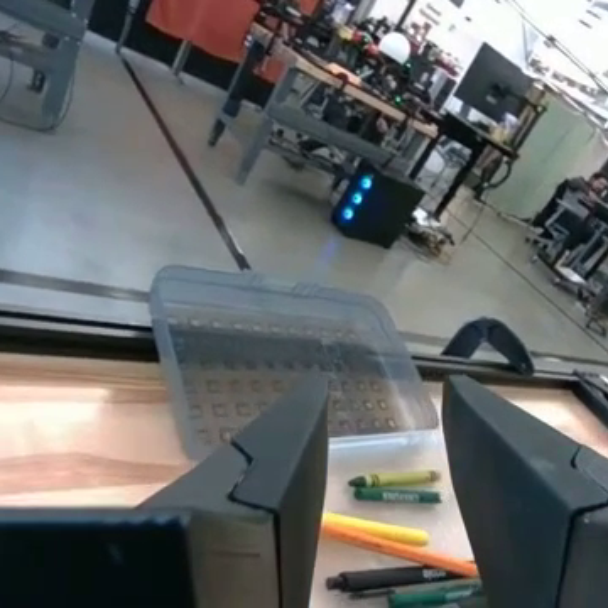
From the lens, the orange pencil is about 32.3 cm away.
From the lens, the green crayon at (421, 497) is about 39.1 cm away.
From the lens, the black pen is about 29.9 cm away.
In the eye-in-hand camera, the up/down gap between the gripper's aim and the green crayon at (421, 497) is 20.5 cm down.
Lining up the fingers on the black pen means moving them 0.3 cm left and 18.8 cm down.
